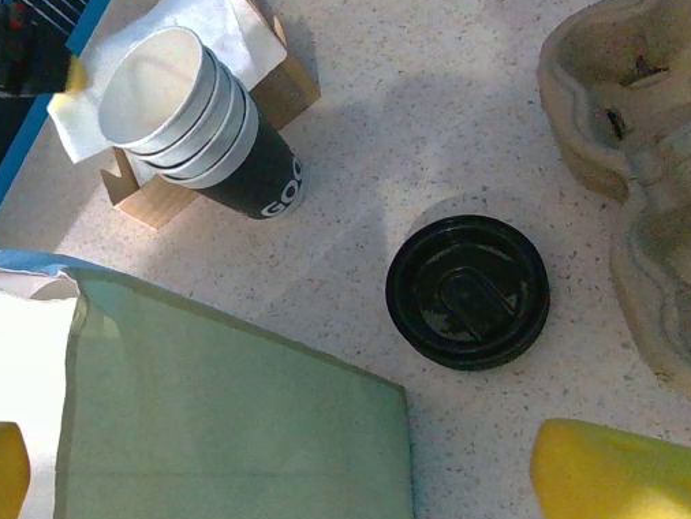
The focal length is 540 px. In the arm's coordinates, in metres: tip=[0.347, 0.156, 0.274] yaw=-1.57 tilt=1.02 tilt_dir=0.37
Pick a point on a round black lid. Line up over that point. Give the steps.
Round black lid: at (467, 291)
Spot straight below the gripper: (513, 489)
Error right in the image ≈ -0.002 m
Error up in the image ≈ 0.110 m
Image right, in the arm's axes = (cos(yaw), sin(yaw)) = (cos(-1.57), sin(-1.57)) = (0.001, -1.000)
Image up, in the arm's axes = (-sin(yaw), cos(yaw)) = (1.000, 0.001)
Move = error right × image right + error up × image up = -0.002 × (0.001, -1.000) + 0.110 × (1.000, 0.001) = (0.110, 0.002) m
Target = tip + move = (0.347, 0.156) + (0.110, 0.002) = (0.457, 0.158) m
Distance to move = √(0.110² + 0.002²) = 0.110 m
Already lined up (within 0.02 m)? 0.110 ≥ 0.02, so no
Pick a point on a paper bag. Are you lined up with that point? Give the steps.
Paper bag: at (241, 436)
Spot straight below the gripper: (513, 489)
Error right in the image ≈ -0.058 m
Error up in the image ≈ 0.014 m
Image right, in the arm's axes = (cos(yaw), sin(yaw)) = (cos(-1.57), sin(-1.57)) = (0.001, -1.000)
Image up, in the arm's axes = (-sin(yaw), cos(yaw)) = (1.000, 0.001)
Move = error right × image right + error up × image up = -0.058 × (0.001, -1.000) + 0.014 × (1.000, 0.001) = (0.014, 0.058) m
Target = tip + move = (0.347, 0.156) + (0.014, 0.058) = (0.361, 0.214) m
Distance to move = √(0.014² + 0.058²) = 0.060 m
Lined up (within 0.02 m)? 0.060 ≥ 0.02, so no
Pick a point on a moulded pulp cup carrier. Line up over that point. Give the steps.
Moulded pulp cup carrier: at (637, 149)
Spot straight below the gripper: (513, 489)
Error right in the image ≈ 0.095 m
Error up in the image ≈ 0.145 m
Image right, in the arm's axes = (cos(yaw), sin(yaw)) = (cos(-1.57), sin(-1.57)) = (0.001, -1.000)
Image up, in the arm's axes = (-sin(yaw), cos(yaw)) = (1.000, 0.001)
Move = error right × image right + error up × image up = 0.095 × (0.001, -1.000) + 0.145 × (1.000, 0.001) = (0.145, -0.095) m
Target = tip + move = (0.347, 0.156) + (0.145, -0.095) = (0.492, 0.061) m
Distance to move = √(0.145² + (-0.095)²) = 0.173 m
Already lined up (within 0.02 m)? 0.173 ≥ 0.02, so no
